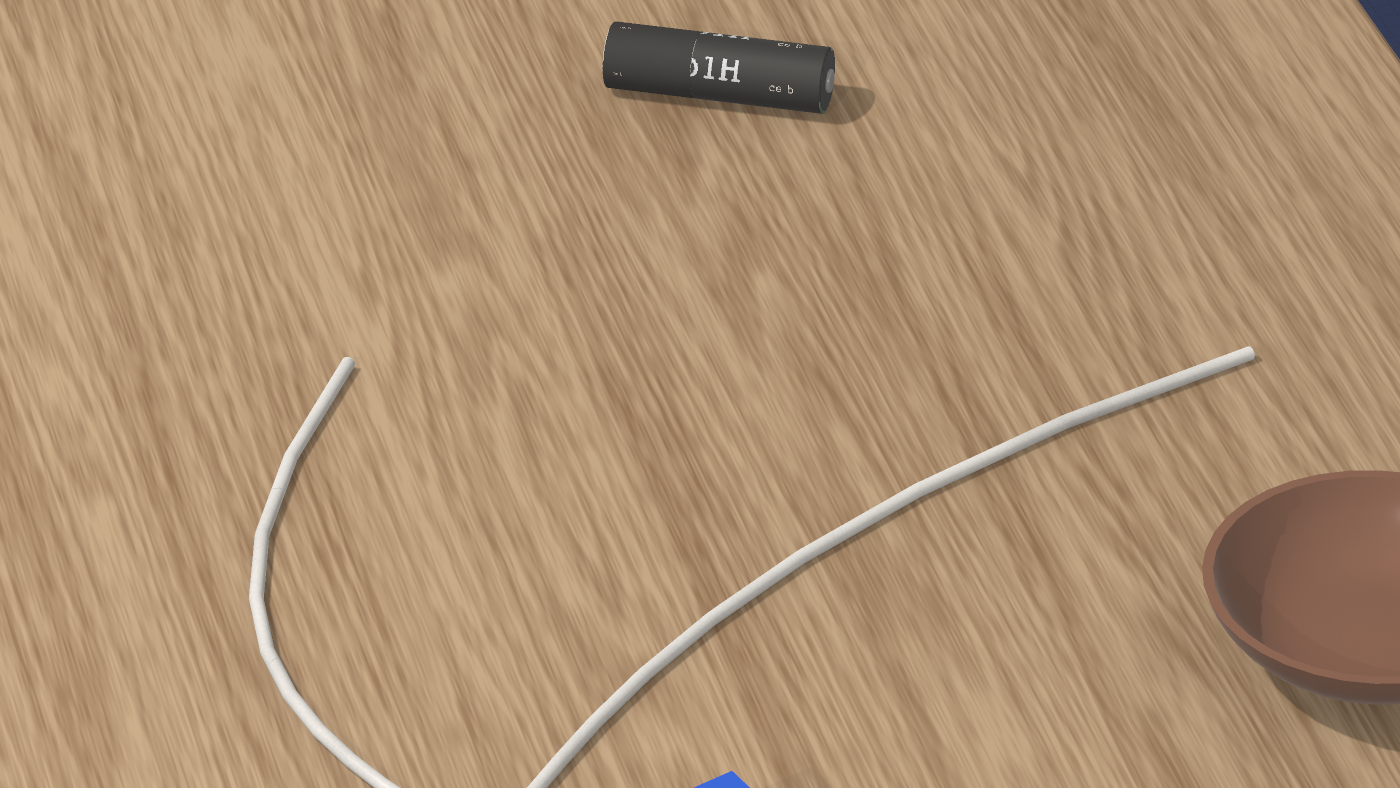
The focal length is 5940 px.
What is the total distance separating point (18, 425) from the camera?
5.661 feet

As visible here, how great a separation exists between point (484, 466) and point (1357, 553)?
0.252 m

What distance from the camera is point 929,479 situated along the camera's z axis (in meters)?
1.687

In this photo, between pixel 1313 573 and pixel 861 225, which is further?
pixel 861 225

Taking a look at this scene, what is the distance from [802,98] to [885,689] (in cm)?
28.0

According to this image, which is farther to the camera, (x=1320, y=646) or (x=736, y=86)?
(x=736, y=86)

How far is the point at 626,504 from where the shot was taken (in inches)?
66.44

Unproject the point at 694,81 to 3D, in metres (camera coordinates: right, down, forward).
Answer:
(-0.002, -0.097, 1.844)

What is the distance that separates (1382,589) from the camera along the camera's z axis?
1.641 meters

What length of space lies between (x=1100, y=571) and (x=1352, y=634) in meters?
0.076

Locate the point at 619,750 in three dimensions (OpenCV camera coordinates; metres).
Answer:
(-0.022, 0.096, 1.599)

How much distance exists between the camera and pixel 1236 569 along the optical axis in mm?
1631

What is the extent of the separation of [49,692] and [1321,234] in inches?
16.55

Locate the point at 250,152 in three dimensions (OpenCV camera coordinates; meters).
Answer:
(-0.139, -0.075, 1.838)

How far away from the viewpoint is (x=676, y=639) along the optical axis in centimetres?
163.1

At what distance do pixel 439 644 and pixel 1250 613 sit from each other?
0.732 ft

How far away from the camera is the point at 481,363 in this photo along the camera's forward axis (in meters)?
1.745

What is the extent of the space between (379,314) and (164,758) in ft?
0.693

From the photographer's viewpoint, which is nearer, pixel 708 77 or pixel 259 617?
pixel 259 617

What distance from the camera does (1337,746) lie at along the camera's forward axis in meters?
1.593

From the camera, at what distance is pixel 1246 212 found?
1.798m
